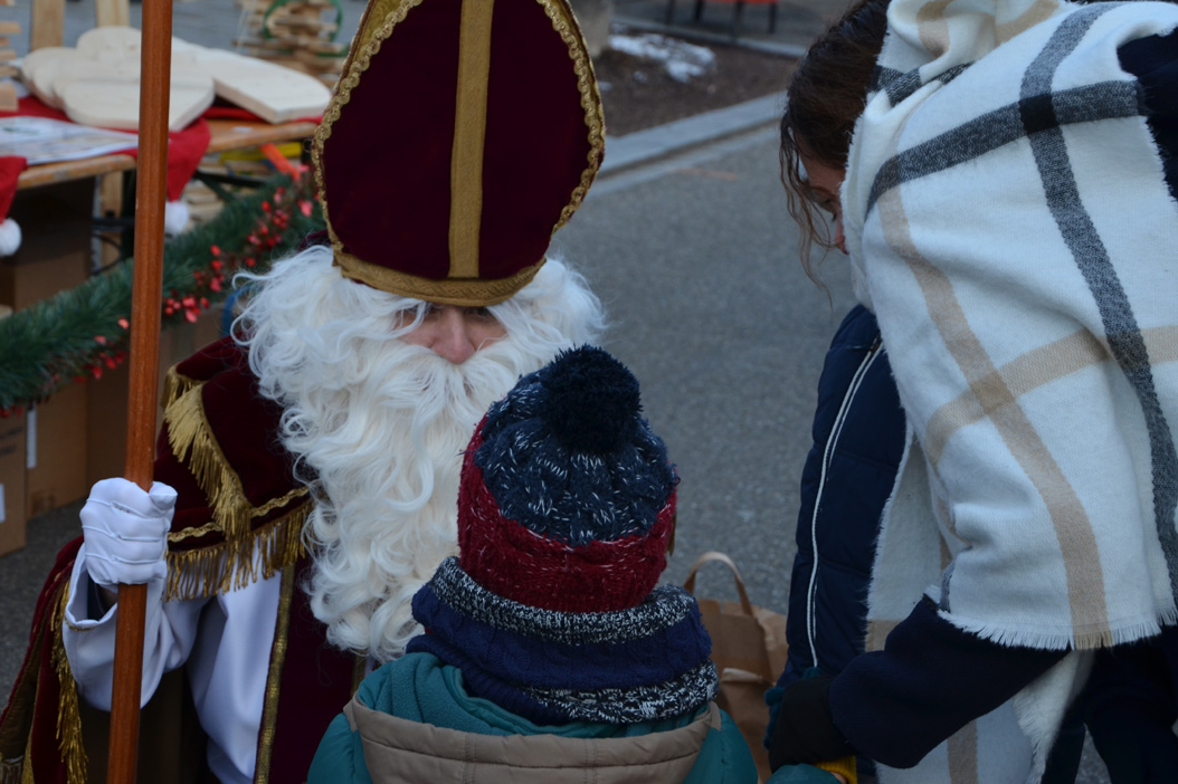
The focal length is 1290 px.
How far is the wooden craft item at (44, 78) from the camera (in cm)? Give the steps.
Edge pixels: (55, 46), (55, 108)
True size ≈ 19.0 cm
Size in the image = 108 - 46 = 62 px
Depth = focal length * true size / size in the image = 1290 * 19.0 / 62 = 395.3 cm
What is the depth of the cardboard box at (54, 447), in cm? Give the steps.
Edge pixels: (82, 379), (28, 516)
True size ≈ 40.8 cm
Size in the image = sqrt((82 - 28)^2 + (516 - 379)^2) = 147 px
Depth = focal length * true size / size in the image = 1290 * 40.8 / 147 = 358.0 cm
